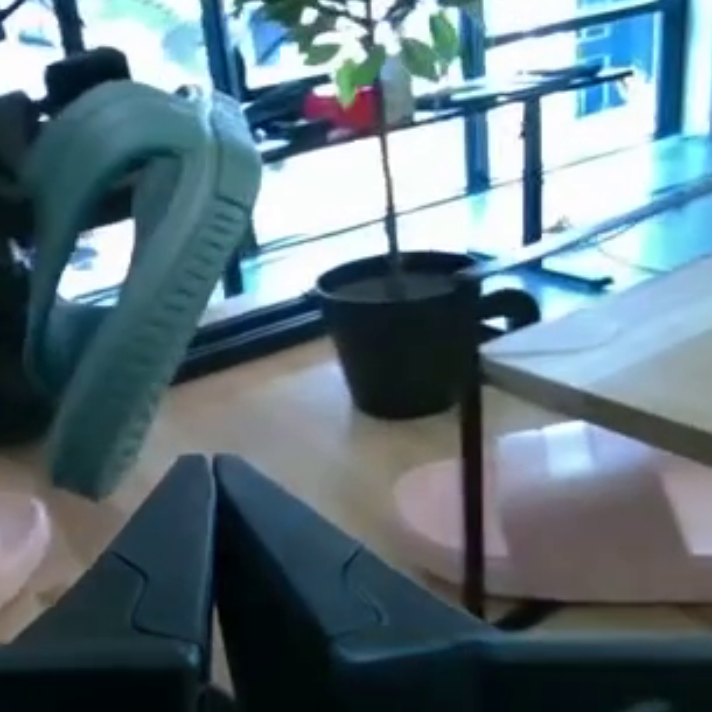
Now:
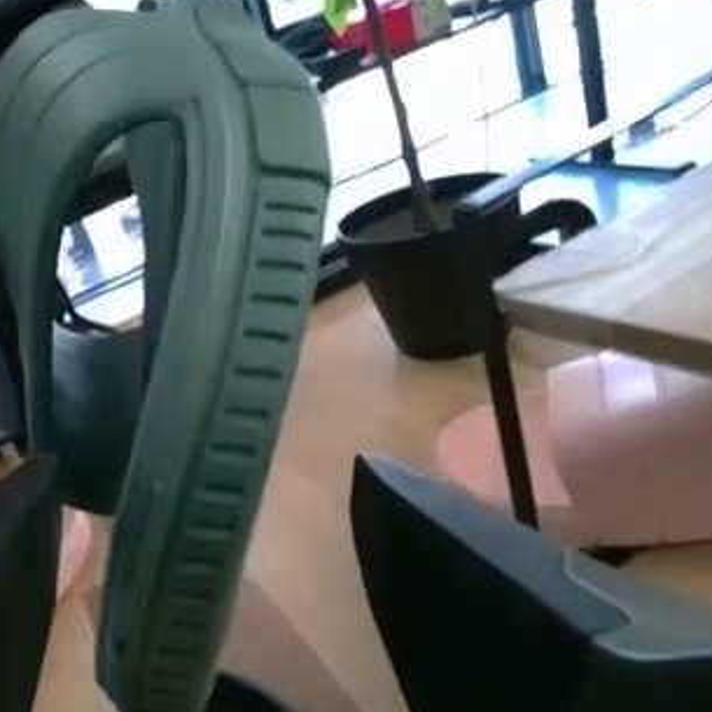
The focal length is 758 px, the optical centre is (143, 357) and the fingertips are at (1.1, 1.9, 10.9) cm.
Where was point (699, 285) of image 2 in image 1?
[651, 371]
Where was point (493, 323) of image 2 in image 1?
[474, 382]
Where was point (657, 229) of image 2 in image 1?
[619, 322]
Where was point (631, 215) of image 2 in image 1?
[594, 309]
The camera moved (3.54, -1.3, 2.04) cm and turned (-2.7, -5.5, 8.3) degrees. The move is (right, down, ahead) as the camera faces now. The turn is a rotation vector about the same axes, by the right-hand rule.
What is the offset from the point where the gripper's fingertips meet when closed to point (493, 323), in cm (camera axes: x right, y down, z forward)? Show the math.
Same point in image 1: (474, 382)
Lens distortion: small
Without the rotation = (474, 382) rotated by (2.7, 5.5, -8.3) degrees = (562, 291)
Disparity in x = 562 - 493 = 69 px
Pixels from centre = 562 - 143 = 419 px
Depth = (focal length * move right - pixels from centre * move ahead) / disparity = (758 * 3.54 - 419 * 2.04) / 69 = (2683.32 - 854.76) / 69 = 1828.56 / 69 = 26.5 cm
Right of the camera = (x - centre x) * depth / focal length = (493 - 143) * 26.5 / 758 = 12.2 cm
Down from the camera = (y - centre y) * depth / focal length = (323 - 357) * 26.5 / 758 = -1.2 cm
From the fingertips = (right, down, depth) - fingertips = (12.2, -1.2, 26.5) - (1.1, 1.9, 10.9) = (11.1, -3.1, 15.6) cm
If I closed now, would that point be between the fingertips? no
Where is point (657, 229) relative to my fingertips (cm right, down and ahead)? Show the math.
Same point in image 1: (619, 322)
Lens distortion: small
Without the rotation = (619, 322) rotated by (2.7, 5.5, -8.3) degrees = (716, 203)
Disparity in x = 716 - 657 = 59 px
Pixels from centre = 716 - 143 = 573 px
Depth = (focal length * move right - pixels from centre * move ahead) / disparity = (758 * 3.54 - 573 * 2.04) / 59 = (2683.32 - 1168.92) / 59 = 1514.4 / 59 = 25.7 cm
Right of the camera ≈ 17.7 cm
Down from the camera ≈ -4.4 cm
From the fingertips = (right, down, depth) - fingertips = (17.7, -4.4, 25.7) - (1.1, 1.9, 10.9) = (16.6, -6.3, 14.8) cm
If I closed now, would that point be between the fingertips? no
